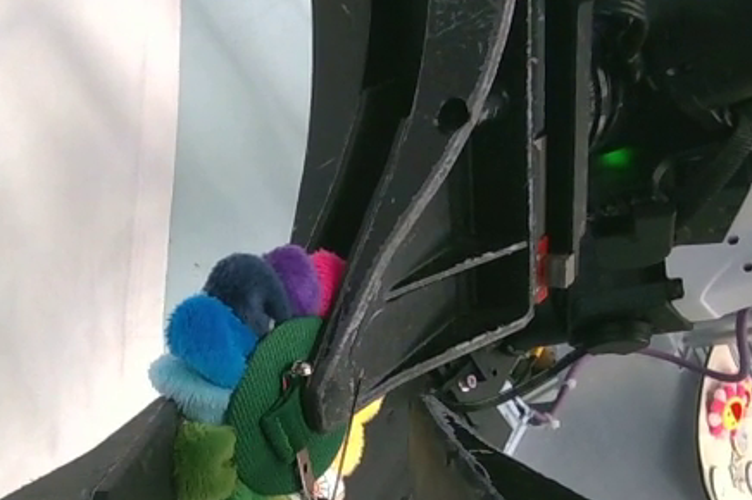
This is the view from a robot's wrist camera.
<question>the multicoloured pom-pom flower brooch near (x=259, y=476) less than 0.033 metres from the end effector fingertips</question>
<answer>Yes.</answer>
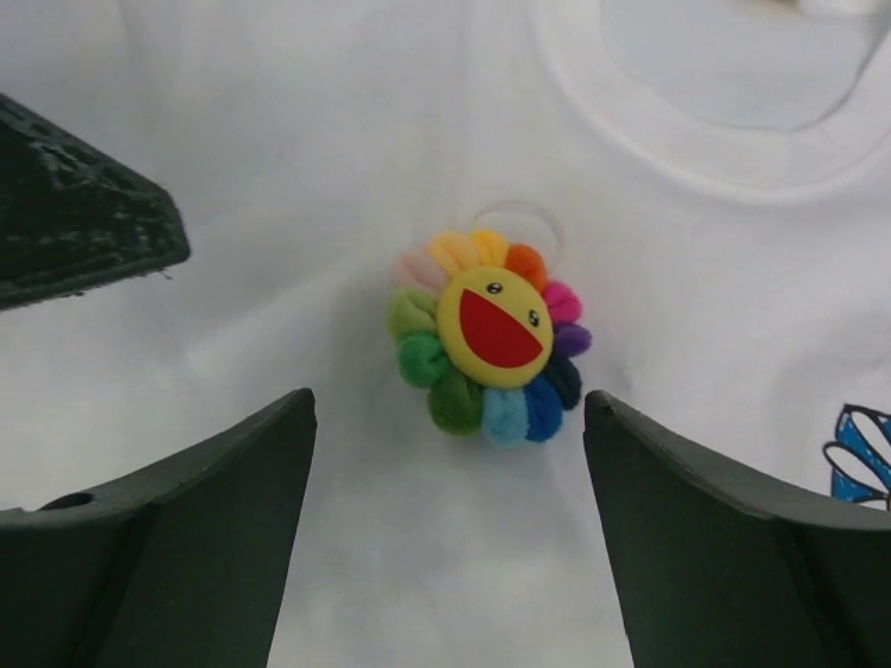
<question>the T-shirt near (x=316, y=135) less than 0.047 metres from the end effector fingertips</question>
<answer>No.</answer>
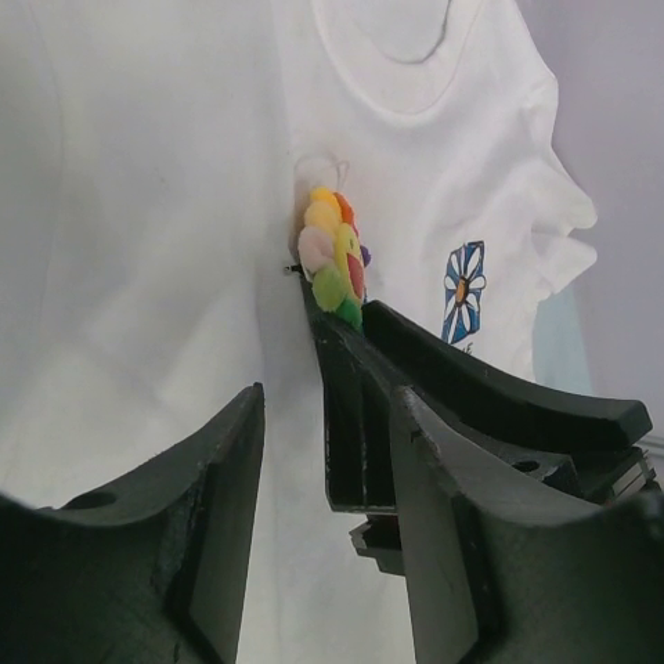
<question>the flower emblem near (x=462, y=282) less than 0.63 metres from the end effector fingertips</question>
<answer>Yes.</answer>
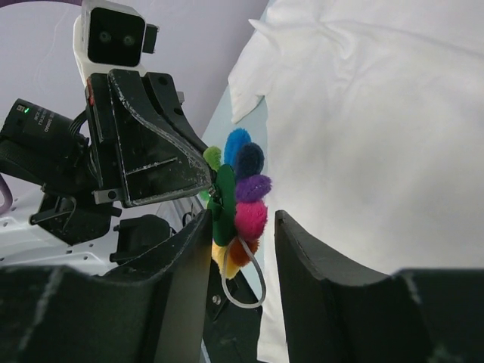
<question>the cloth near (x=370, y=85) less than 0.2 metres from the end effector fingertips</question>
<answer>No.</answer>
